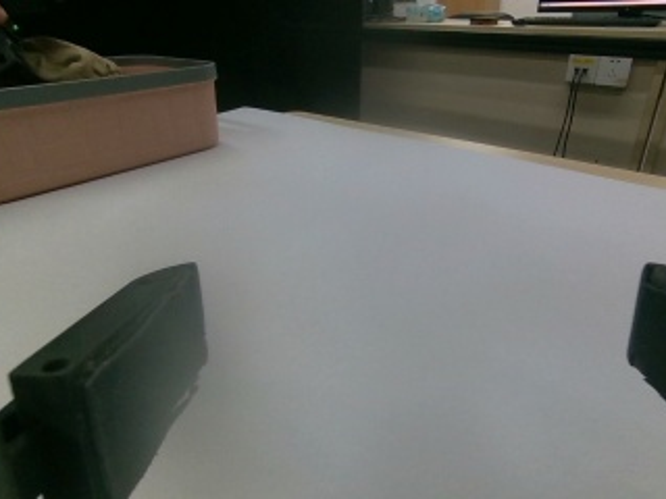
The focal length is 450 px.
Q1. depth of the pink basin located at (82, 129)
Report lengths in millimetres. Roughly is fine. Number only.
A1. 429

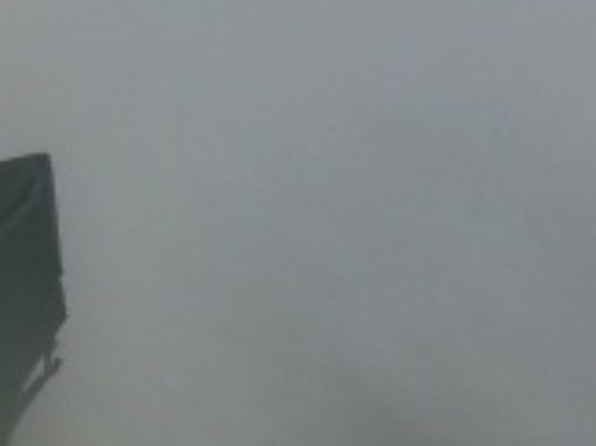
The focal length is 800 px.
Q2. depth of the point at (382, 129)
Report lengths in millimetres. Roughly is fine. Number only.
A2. 203

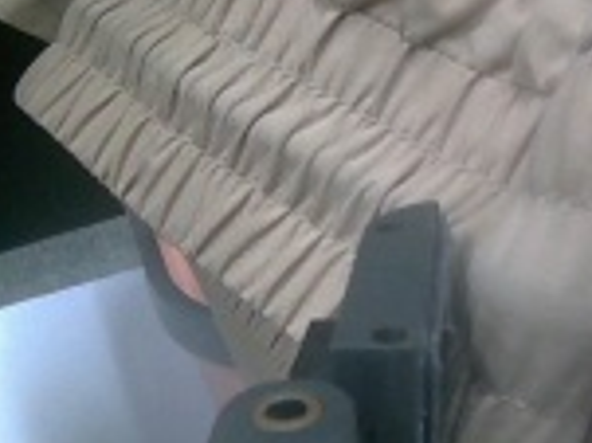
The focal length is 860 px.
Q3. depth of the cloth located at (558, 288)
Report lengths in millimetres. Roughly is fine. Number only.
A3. 78

